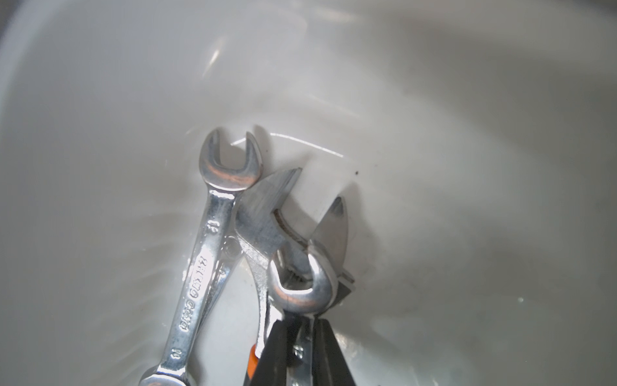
sensor-to-orange-handled adjustable wrench at column 264, row 214 distance: 0.096m
the point at column 196, row 336 vs the point at column 561, row 259 nearer: the point at column 561, row 259
the orange-handled adjustable wrench at column 264, row 214 ↔ the small silver wrench at column 300, row 292 distance: 0.034m
the small silver wrench at column 300, row 292 range from camera: 0.085m
camera-to-point at column 238, row 151 distance: 0.101m
range to the point at column 219, row 221: 0.103m
the point at column 219, row 221 / the point at column 561, row 259 distance: 0.134m
